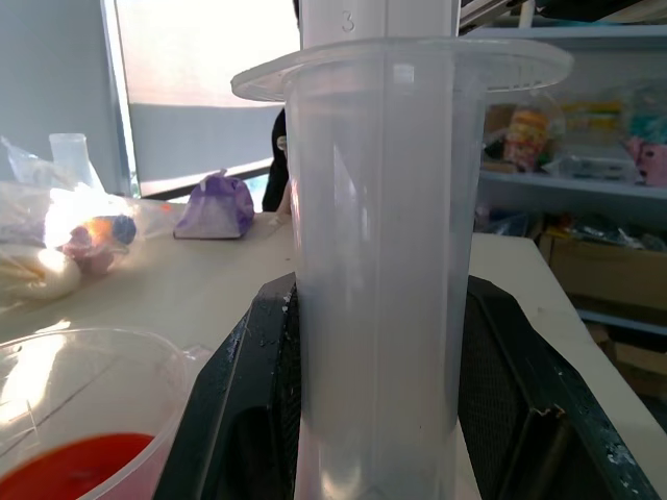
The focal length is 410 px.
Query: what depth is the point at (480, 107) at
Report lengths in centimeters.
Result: Around 7.2 cm.
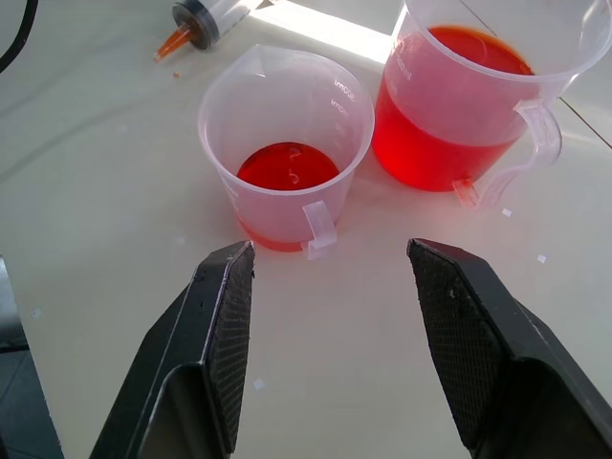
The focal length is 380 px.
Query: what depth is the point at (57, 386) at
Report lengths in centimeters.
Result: Around 19.5 cm.
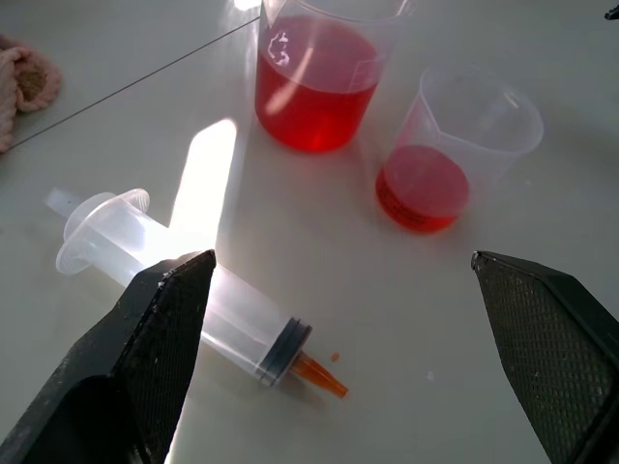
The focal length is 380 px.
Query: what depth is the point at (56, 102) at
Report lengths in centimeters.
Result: Around 28.4 cm.
